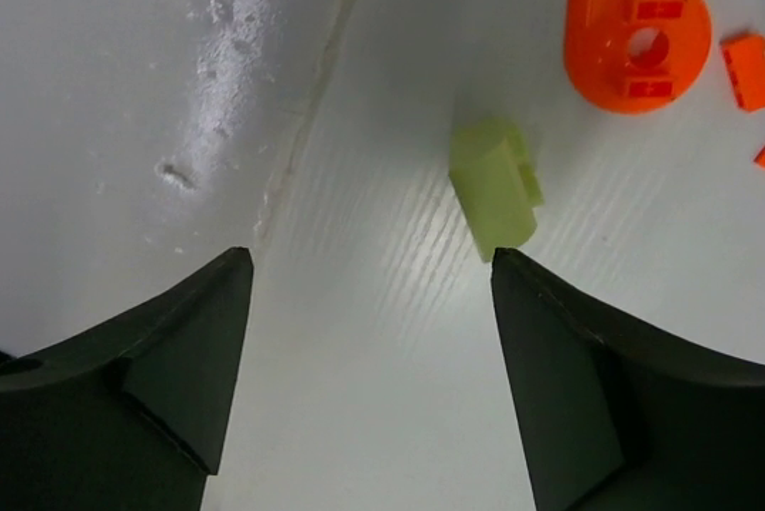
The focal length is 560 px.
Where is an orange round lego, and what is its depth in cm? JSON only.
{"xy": [640, 23], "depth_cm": 17.1}
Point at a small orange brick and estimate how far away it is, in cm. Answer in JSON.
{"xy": [750, 69], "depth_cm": 18.0}
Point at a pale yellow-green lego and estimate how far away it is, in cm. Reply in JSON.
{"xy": [491, 168], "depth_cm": 16.6}
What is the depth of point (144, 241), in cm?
23.1
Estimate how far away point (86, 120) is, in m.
0.22
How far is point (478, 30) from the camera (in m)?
0.19
